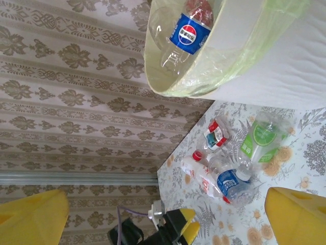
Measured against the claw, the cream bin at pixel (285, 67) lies right.
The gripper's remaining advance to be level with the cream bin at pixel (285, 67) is 0.17 meters.
